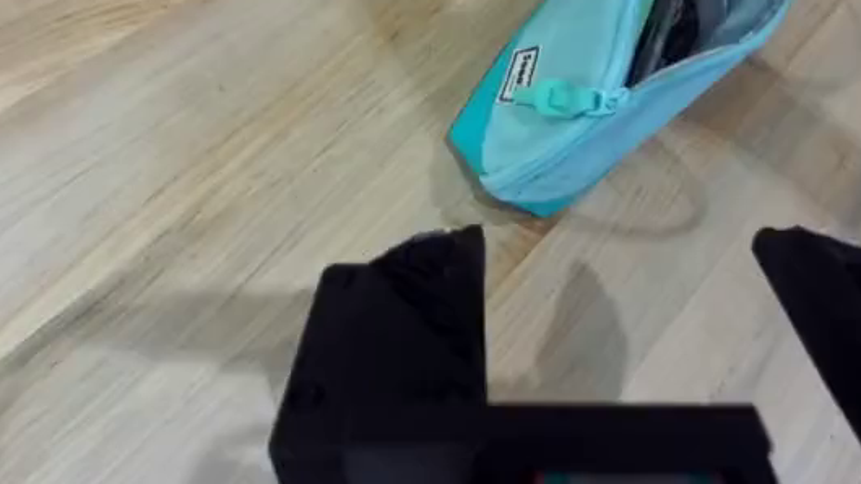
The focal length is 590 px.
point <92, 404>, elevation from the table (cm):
0
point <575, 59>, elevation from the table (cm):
8
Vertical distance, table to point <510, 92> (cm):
4
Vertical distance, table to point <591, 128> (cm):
9
